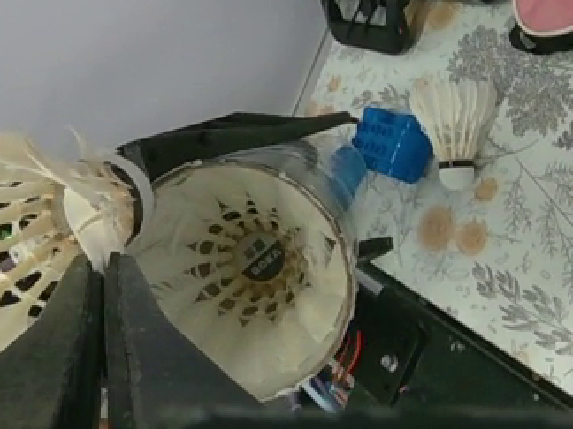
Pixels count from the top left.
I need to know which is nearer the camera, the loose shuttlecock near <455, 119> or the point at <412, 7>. loose shuttlecock near <455, 119>
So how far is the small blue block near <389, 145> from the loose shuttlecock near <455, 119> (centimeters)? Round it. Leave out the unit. 7
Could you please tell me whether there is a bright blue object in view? Yes, there is.
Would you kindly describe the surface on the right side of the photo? A pale surface with a leafy print
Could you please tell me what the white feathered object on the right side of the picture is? It is a shuttlecock.
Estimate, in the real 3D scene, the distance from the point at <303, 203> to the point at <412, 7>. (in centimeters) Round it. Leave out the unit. 60
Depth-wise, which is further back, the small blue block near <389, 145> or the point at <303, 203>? small blue block near <389, 145>
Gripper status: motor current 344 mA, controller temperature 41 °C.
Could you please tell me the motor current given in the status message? 344 mA
